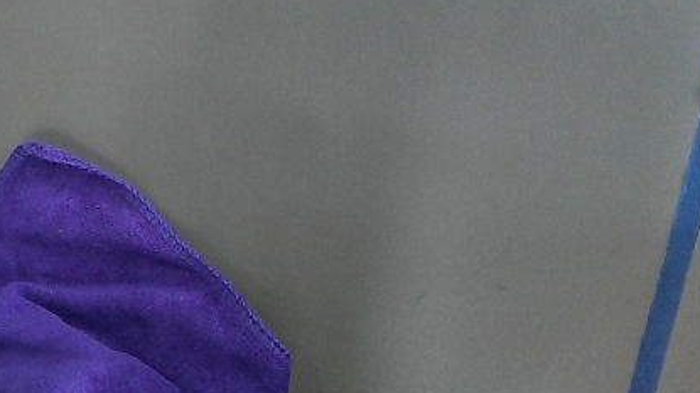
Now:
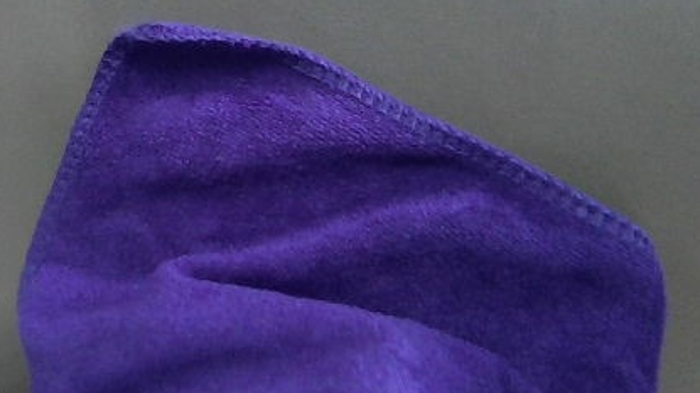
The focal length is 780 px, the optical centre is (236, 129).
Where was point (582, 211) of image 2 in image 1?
[249, 322]
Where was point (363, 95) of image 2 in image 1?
[151, 217]
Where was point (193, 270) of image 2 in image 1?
[25, 292]
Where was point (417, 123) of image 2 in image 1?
[175, 243]
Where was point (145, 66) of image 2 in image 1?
[37, 164]
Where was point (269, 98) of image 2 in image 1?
[99, 204]
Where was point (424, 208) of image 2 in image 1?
[165, 293]
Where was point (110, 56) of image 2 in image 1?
[17, 153]
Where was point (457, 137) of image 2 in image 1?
[195, 258]
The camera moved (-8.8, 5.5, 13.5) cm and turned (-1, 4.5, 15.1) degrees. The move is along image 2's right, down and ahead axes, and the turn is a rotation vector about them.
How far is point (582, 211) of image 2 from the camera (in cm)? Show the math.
Match in image 1: (249, 322)
Lens distortion: small
With the camera's turn undone = (249, 322) rotated by (1, -4.5, -15.1) degrees = (236, 306)
Disparity in x = 236 − 582 = -346 px
Pixels from centre = 236 − 236 = 0 px
Depth = (focal length × move right − pixels from centre × move ahead) / disparity = (780 × (-8.8) − 0 × 13.5) / (-346) = (-6864 − 0) / (-346) = -6864 / (-346) = 19.8 cm
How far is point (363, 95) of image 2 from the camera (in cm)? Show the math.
Match in image 1: (151, 217)
Lens distortion: small
With the camera's turn undone = (151, 217) rotated by (1, -4.5, -15.1) degrees = (114, 232)
Disparity in x = 114 − 363 = -249 px
Pixels from centre = 114 − 236 = -122 px
Depth = (focal length × move right − pixels from centre × move ahead) / disparity = (780 × (-8.8) − (-122) × 13.5) / (-249) = (-6864 − (-1647)) / (-249) = -5217 / (-249) = 21.0 cm
